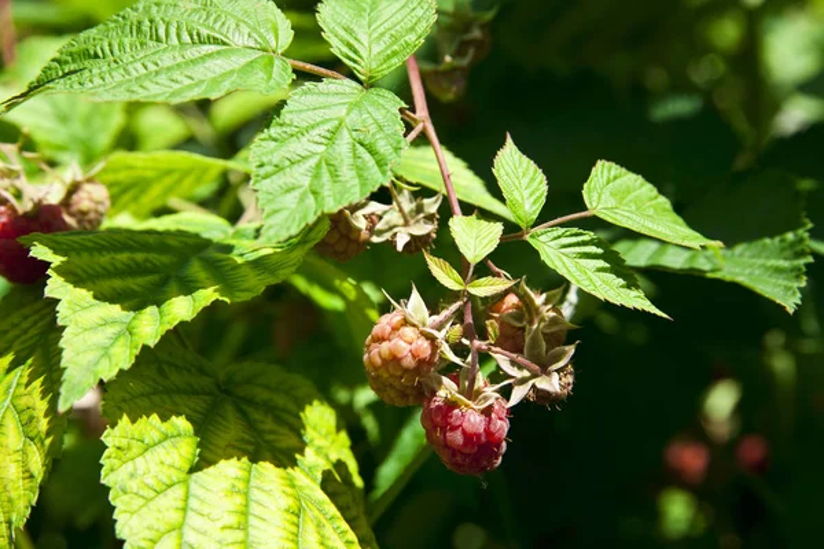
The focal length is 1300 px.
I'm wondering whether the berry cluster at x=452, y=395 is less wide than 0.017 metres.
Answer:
Nope.
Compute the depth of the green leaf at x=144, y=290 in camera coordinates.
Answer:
0.269 metres.
